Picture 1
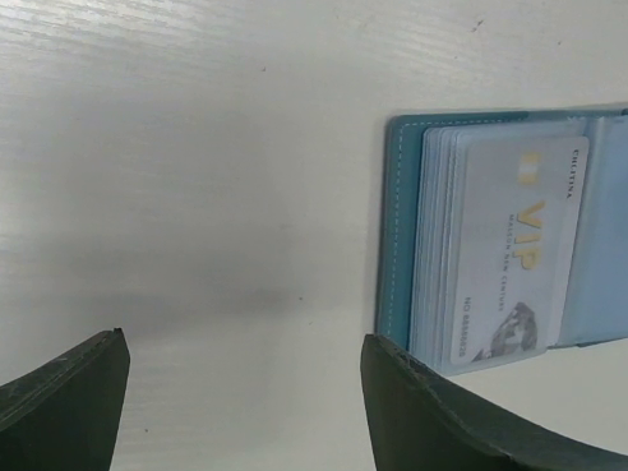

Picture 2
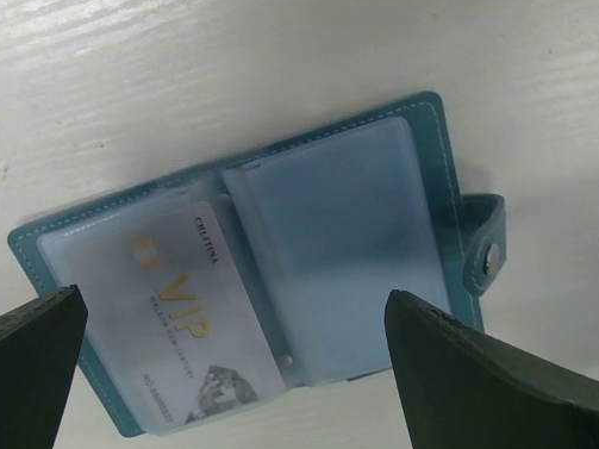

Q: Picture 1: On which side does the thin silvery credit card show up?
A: right
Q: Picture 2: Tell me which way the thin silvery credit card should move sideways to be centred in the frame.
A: right
